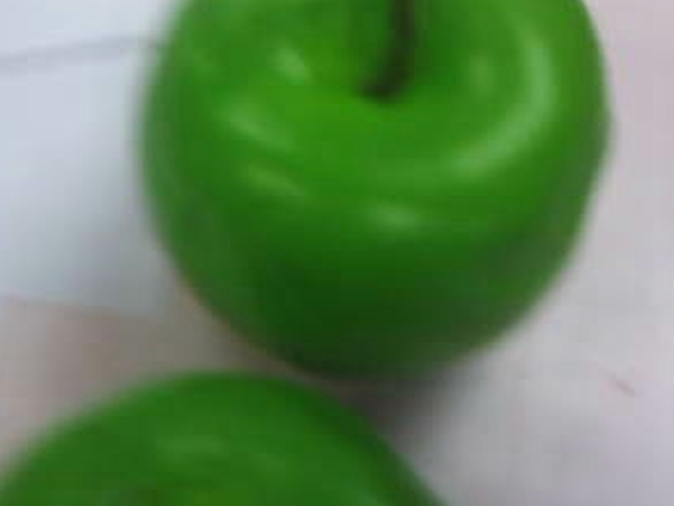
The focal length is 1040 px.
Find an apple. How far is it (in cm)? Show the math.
Position in the image: (373, 113)
Edges: (158, 64), (585, 206)
Size in the image = √((585 - 158)² + (206 - 64)²) = 450 px
True size ≈ 7.1 cm
Depth = focal length × true size / size in the image = 1040 × 7.1 / 450 = 16.4 cm
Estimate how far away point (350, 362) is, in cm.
17.3
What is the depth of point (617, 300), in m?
0.216
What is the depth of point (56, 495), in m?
0.135
